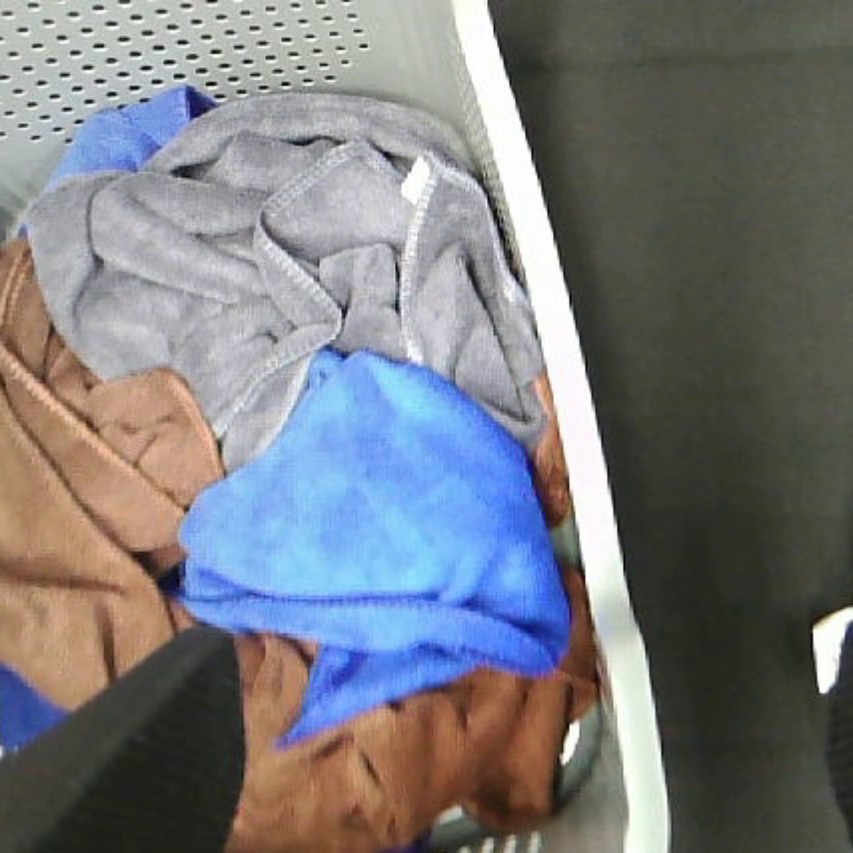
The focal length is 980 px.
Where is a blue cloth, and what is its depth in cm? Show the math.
Pixel: (380, 518)
Edges: (183, 582), (532, 485)
Span in pixels = sqrt((532 - 183)^2 + (582 - 485)^2) = 362 px
Real span: about 14.6 cm
Depth = focal length * real span / span in pixels = 980 * 14.6 / 362 = 39.5 cm
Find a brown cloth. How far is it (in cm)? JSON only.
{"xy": [40, 502], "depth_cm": 38.3}
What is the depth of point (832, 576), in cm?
43.4
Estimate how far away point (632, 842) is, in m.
0.24
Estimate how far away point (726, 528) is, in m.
0.44
